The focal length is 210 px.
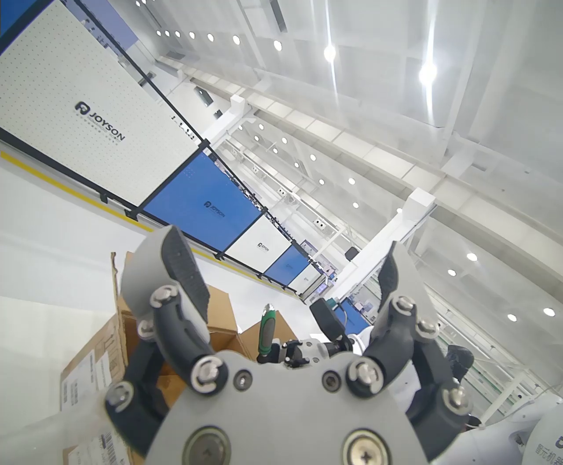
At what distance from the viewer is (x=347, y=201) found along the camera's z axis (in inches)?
315.12

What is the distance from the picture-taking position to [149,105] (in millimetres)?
1749

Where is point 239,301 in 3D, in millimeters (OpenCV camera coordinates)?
(-661, 957, 2906)

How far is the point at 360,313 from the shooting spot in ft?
21.222

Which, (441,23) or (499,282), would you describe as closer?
(441,23)

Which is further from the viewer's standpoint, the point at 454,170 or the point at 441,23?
the point at 454,170

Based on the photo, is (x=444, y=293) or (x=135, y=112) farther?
(x=444, y=293)

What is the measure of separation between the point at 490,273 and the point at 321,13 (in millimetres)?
7635

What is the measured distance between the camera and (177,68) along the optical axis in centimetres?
795.1

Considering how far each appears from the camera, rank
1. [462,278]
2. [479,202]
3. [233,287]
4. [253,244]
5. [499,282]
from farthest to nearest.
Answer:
[462,278]
[499,282]
[479,202]
[253,244]
[233,287]

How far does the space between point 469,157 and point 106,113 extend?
6.359 m

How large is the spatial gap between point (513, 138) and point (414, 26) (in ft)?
9.348

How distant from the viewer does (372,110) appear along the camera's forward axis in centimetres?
536.1

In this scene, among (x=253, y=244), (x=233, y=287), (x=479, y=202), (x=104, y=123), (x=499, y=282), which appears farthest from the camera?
(x=499, y=282)

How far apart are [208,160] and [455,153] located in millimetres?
5512

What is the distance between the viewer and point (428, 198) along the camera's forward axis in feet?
16.535

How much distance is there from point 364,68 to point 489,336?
330.72 inches

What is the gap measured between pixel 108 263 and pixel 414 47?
18.911 ft

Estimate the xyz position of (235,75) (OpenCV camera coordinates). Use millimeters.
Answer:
(-1897, -5770, 7504)

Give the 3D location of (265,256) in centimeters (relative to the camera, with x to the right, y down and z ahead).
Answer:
(-42.4, 49.0, 422.8)

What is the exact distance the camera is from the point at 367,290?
23.406 feet

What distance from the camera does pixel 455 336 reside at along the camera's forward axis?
642.8 cm

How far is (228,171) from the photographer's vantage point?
103.03 inches
